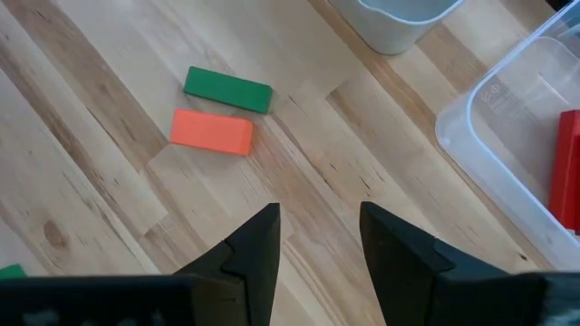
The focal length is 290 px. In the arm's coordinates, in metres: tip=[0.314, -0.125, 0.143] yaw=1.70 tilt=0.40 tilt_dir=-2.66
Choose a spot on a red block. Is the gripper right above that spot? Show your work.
Red block: pixel (565, 191)
Spot straight below the gripper: (331, 187)
Offset right in the picture ≈ 0.177 m
Offset up in the picture ≈ 0.000 m
Picture right, in the arm's axes = (cos(yaw), sin(yaw)) = (cos(1.70), sin(1.70)) = (-0.129, 0.992)
Picture up, in the arm's axes = (-sin(yaw), cos(yaw)) = (-0.992, -0.129)
Move = offset right · picture right + offset up · picture up = 0.177 · (-0.129, 0.992) + 0.000 · (-0.992, -0.129) = (-0.023, 0.176) m
Goal = tip + move = (0.314, -0.125) + (-0.023, 0.176) = (0.291, 0.051) m
Distance to move = √((-0.023)² + 0.176²) = 0.177 m
Lined up (within 0.02 m)? 0.177 ≥ 0.02, so no
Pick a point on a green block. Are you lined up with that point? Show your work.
Green block: pixel (236, 91)
Spot straight below the gripper: (331, 187)
Offset right in the picture ≈ -0.080 m
Offset up in the picture ≈ 0.083 m
Picture right, in the arm's axes = (cos(yaw), sin(yaw)) = (cos(1.70), sin(1.70)) = (-0.129, 0.992)
Picture up, in the arm's axes = (-sin(yaw), cos(yaw)) = (-0.992, -0.129)
Move = offset right · picture right + offset up · picture up = -0.080 · (-0.129, 0.992) + 0.083 · (-0.992, -0.129) = (-0.072, -0.090) m
Goal = tip + move = (0.314, -0.125) + (-0.072, -0.090) = (0.242, -0.215) m
Distance to move = √((-0.072)² + (-0.090)²) = 0.115 m
Lined up (within 0.02 m)? 0.115 ≥ 0.02, so no
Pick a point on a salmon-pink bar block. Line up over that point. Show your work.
Salmon-pink bar block: pixel (216, 132)
Spot straight below the gripper: (331, 187)
Offset right in the picture ≈ -0.093 m
Offset up in the picture ≈ 0.046 m
Picture right, in the arm's axes = (cos(yaw), sin(yaw)) = (cos(1.70), sin(1.70)) = (-0.129, 0.992)
Picture up, in the arm's axes = (-sin(yaw), cos(yaw)) = (-0.992, -0.129)
Move = offset right · picture right + offset up · picture up = -0.093 · (-0.129, 0.992) + 0.046 · (-0.992, -0.129) = (-0.034, -0.098) m
Goal = tip + move = (0.314, -0.125) + (-0.034, -0.098) = (0.280, -0.223) m
Distance to move = √((-0.034)² + (-0.098)²) = 0.104 m
Lined up before moving (within 0.02 m)? 0.104 ≥ 0.02, so no
